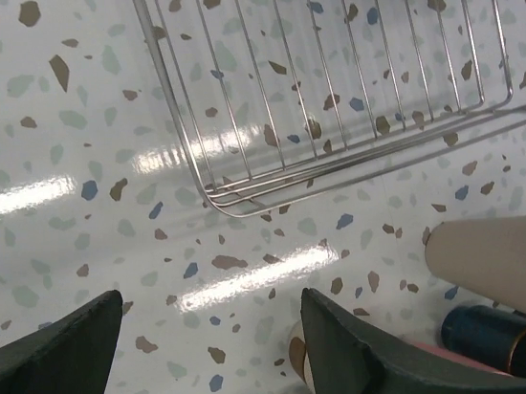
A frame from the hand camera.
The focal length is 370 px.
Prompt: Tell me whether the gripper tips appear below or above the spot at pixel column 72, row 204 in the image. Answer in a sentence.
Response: The gripper tips appear below the spot at pixel column 72, row 204 in the image.

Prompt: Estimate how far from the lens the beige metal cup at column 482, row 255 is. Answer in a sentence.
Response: I'd say 300 mm.

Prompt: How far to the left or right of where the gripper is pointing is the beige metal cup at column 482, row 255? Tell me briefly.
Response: 212 mm right or so.

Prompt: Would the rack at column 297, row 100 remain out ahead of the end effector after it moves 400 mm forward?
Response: No.

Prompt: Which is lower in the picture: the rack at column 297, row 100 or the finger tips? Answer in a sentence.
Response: In the picture, the finger tips appear lower than the rack at column 297, row 100.

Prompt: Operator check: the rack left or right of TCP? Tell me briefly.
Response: Looks like right.

